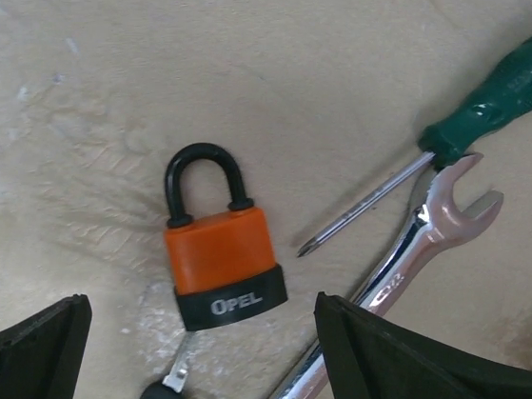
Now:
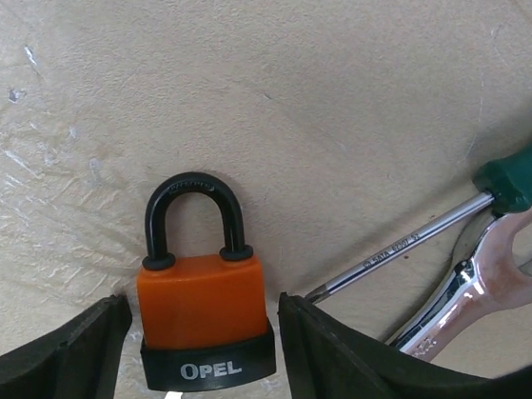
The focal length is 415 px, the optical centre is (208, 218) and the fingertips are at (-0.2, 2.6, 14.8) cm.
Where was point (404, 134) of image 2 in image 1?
[365, 107]
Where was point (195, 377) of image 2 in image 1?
[224, 311]
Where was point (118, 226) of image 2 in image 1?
[142, 188]
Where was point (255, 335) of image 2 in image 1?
[266, 269]
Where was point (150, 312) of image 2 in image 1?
[175, 261]
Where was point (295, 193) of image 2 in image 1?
[285, 156]
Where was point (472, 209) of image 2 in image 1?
[419, 166]
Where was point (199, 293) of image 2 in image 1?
[215, 235]
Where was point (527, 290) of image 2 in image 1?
[468, 230]
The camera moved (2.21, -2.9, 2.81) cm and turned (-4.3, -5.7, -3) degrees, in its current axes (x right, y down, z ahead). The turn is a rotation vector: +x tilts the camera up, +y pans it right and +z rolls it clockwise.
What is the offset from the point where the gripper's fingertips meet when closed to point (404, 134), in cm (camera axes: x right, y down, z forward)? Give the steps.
Match in image 1: (365, 107)
Lens distortion: small
With the camera's turn undone = (365, 107) rotated by (4.3, 5.7, 3) degrees = (426, 77)
Parallax in y = 77 - 134 = -57 px
Pixels from centre = 77 - 218 = -141 px
Depth = (focal length × move down - pixels from centre × move ahead) / parallax = (415 × (-2.9) - (-141) × 2.81) / (-57) = (-1203.5 - (-396.21)) / (-57) = -807.29 / (-57) = 14.2 cm
Right of the camera = (x - centre x) × depth / focal length = (404 - 208) × 14.2 / 415 = 6.7 cm
Down from the camera = (y - centre y) × depth / focal length = (134 - 218) × 14.2 / 415 = -2.9 cm
From the fingertips = (right, down, depth) - fingertips = (6.7, -2.9, 14.2) - (-0.2, 2.6, 14.8) = (6.9, -5.5, -0.6) cm
If I closed now, would that point be between the fingertips? no
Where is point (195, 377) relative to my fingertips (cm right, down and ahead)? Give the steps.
Match in image 1: (224, 311)
Lens distortion: small
With the camera's turn undone = (224, 311) rotated by (4.3, 5.7, 3) degrees = (261, 281)
Parallax in y = 281 - 377 = -96 px
Pixels from centre = 281 - 218 = 63 px
Depth = (focal length × move down - pixels from centre × move ahead) / parallax = (415 × (-2.9) - 63 × 2.81) / (-96) = (-1203.5 - 177.03) / (-96) = -1380.53 / (-96) = 14.4 cm
Right of the camera = (x - centre x) × depth / focal length = (195 - 208) × 14.4 / 415 = -0.5 cm
Down from the camera = (y - centre y) × depth / focal length = (377 - 218) × 14.4 / 415 = 5.5 cm
From the fingertips = (right, down, depth) - fingertips = (-0.5, 5.5, 14.4) - (-0.2, 2.6, 14.8) = (-0.3, 2.9, -0.4) cm
If I closed now, would that point be between the fingertips? maybe
